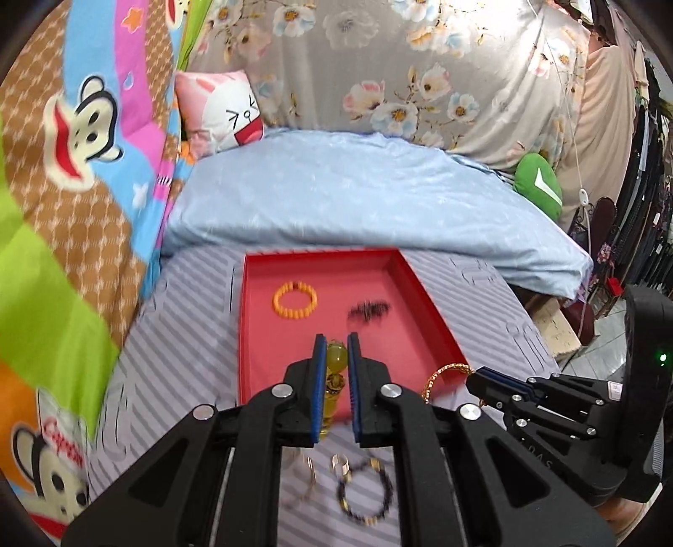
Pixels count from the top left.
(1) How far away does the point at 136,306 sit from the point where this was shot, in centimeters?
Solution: ~32 centimeters
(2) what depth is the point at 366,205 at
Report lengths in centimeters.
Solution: ~56 centimeters
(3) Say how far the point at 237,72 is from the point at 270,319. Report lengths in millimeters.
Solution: ~1052 millimeters
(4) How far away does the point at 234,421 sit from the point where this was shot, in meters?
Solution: ~0.07 meters
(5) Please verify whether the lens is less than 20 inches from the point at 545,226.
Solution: no
